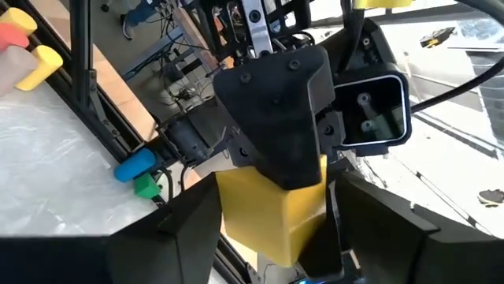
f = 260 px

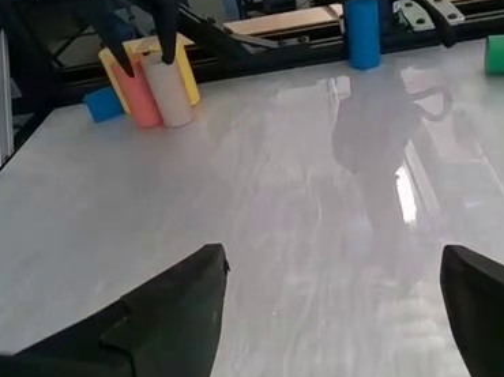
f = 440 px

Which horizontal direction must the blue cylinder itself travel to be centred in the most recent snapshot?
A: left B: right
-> A
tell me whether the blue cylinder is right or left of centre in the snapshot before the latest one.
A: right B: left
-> B
